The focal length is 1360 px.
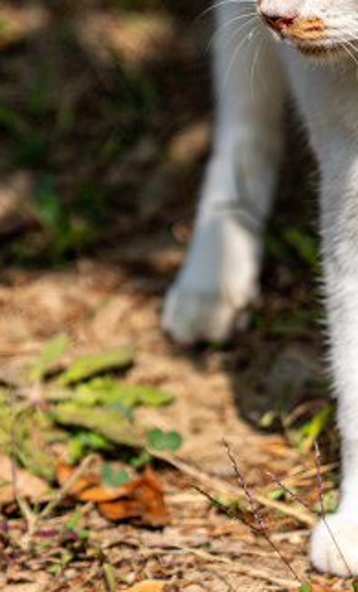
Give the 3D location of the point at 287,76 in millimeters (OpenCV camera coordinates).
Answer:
(255, -516, 3168)

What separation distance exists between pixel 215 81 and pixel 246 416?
994 mm

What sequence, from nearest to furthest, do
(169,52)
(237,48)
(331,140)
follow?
(331,140)
(237,48)
(169,52)

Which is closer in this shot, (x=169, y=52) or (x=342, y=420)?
(x=342, y=420)

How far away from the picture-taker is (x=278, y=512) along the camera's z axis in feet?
9.38

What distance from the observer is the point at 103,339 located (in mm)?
3456

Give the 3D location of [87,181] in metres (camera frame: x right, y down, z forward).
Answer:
(-0.27, -0.33, 3.93)

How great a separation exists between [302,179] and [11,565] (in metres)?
1.46

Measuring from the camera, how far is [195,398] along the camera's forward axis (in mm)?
3256

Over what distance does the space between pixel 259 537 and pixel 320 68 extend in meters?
0.95

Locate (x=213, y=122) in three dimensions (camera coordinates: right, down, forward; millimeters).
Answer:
(102, -511, 3978)

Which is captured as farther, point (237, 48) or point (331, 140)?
point (237, 48)

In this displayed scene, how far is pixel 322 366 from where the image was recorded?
3.24m

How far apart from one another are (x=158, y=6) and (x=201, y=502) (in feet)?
6.60

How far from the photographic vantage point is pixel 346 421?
2763 mm

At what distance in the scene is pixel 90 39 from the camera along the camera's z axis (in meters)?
4.33

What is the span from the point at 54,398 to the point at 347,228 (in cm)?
89

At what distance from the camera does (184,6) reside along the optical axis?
434 centimetres

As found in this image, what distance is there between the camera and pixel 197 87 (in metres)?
4.11

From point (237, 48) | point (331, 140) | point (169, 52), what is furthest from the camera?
point (169, 52)

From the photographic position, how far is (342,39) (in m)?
2.24

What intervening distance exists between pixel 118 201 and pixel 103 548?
135 cm
